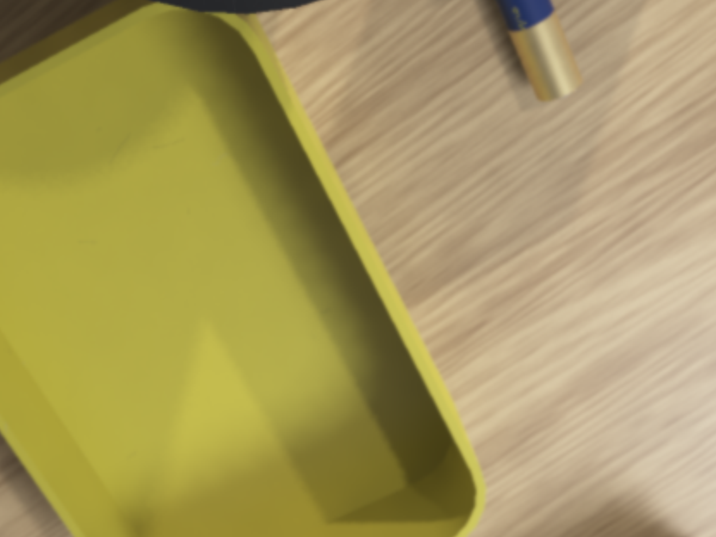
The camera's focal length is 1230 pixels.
range to the battery at (524, 2)	0.264 m
pixel (692, 494) or pixel (164, 112) in front	pixel (164, 112)
sensor-to-tray at (176, 319) distance	0.289 m
depth of pixel (525, 407)	0.312 m
pixel (527, 503) camera distance	0.323 m
pixel (517, 185) z distance from camera	0.290 m
sensor-to-pixel (138, 362) distance	0.292 m
camera-to-pixel (586, 431) distance	0.316 m
